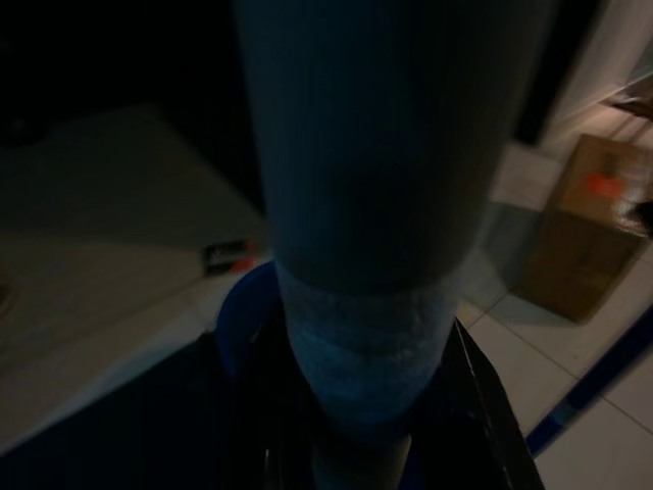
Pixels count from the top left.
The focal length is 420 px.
- What distance is point (320,450) from the camera at, in cm? Number only.
= 7.5
- How long would a straight line from the grey handle at (377,205) to point (405,45) be, in cm? Number only.
= 1.8
- distance camera the grey handle at (377,205)
(Unit: cm) Number only.
= 5.1
- Less than 50 cm from the camera: is that where point (548,358) is? Return a boolean.
= False
- I'm trying to figure out if point (632,182) or point (405,45) is closer to the camera. Which?
= point (405,45)
- Which is at less depth: point (500,76) or point (551,285)?
= point (500,76)
- Is point (354,317) more distant from the camera than 10 cm? Return a boolean.
= False
- dist point (632,182) to point (354,317), in cm? Number only.
= 101.7
